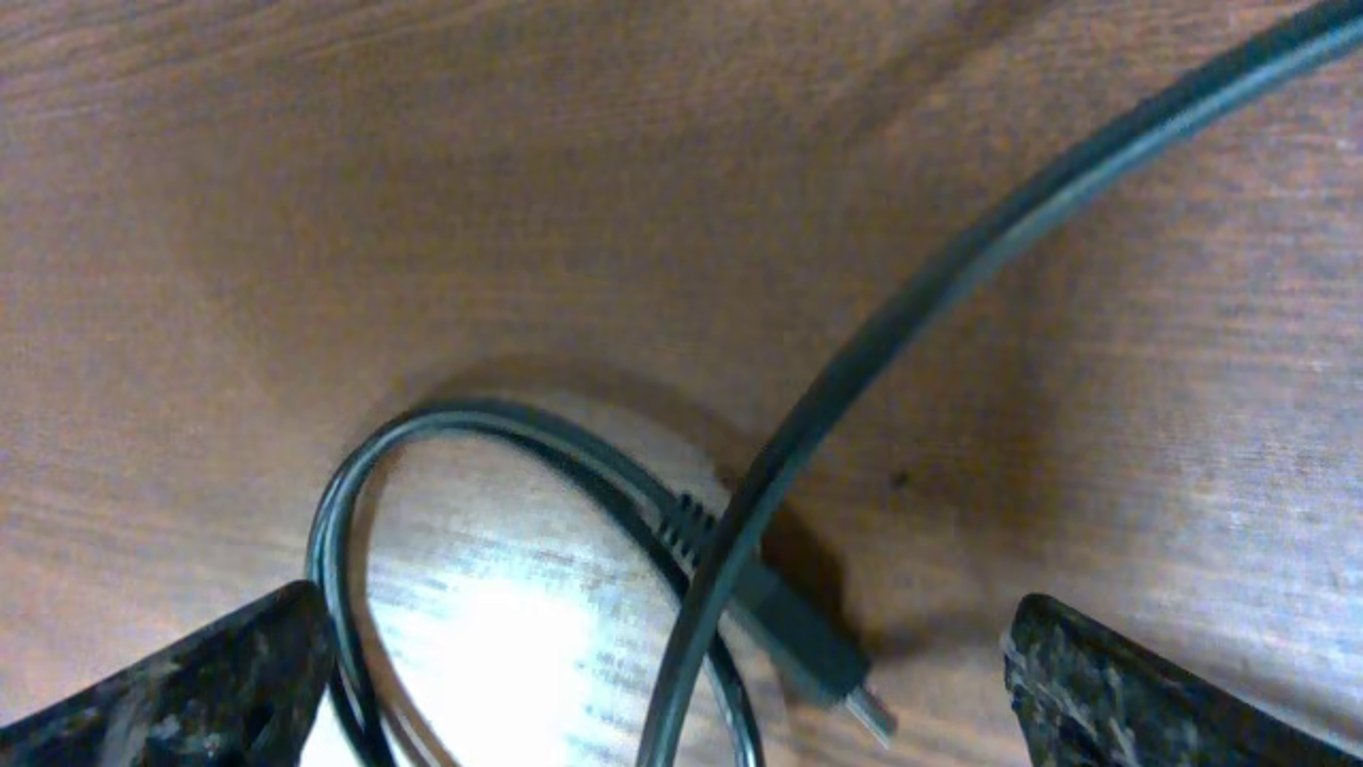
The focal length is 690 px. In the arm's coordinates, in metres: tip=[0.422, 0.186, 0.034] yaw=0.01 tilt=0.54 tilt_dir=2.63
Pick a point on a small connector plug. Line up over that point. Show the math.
Small connector plug: pixel (806, 635)
Spot straight below the gripper: (767, 542)
Offset right in the image ≈ 0.008 m
Offset up in the image ≈ -0.016 m
Image right, in the arm's axes = (cos(yaw), sin(yaw)) = (cos(0.01), sin(0.01)) = (1.000, 0.010)
Image up, in the arm's axes = (-sin(yaw), cos(yaw)) = (-0.010, 1.000)
Move = offset right × image right + offset up × image up = 0.008 × (1.000, 0.010) + (-0.016) × (-0.010, 1.000) = (0.008, -0.016) m
Target = tip + move = (0.422, 0.186) + (0.008, -0.016) = (0.430, 0.170) m
Distance to move = √(0.008² + (-0.016)²) = 0.018 m
Lined up before moving (within 0.02 m)? 0.018 < 0.02, so yes
